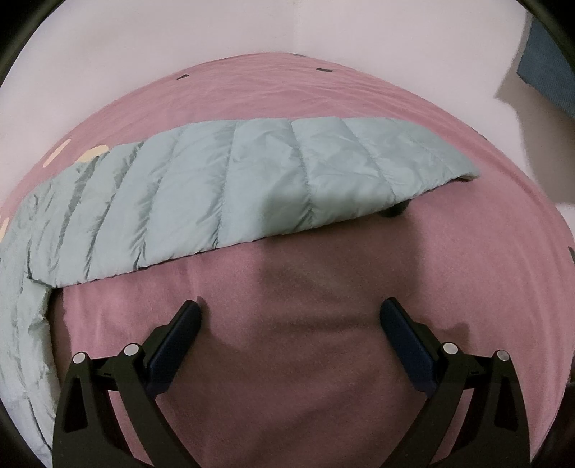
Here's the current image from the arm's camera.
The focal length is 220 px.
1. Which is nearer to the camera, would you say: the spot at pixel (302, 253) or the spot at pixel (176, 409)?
spot at pixel (176, 409)
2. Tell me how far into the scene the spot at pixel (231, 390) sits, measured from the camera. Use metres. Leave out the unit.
0.078
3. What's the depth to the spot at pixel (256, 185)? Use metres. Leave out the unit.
0.130
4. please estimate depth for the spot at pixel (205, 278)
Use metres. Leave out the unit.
0.109
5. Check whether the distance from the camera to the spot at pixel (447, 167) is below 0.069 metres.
No.
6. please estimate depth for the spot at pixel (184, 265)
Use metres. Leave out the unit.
0.114
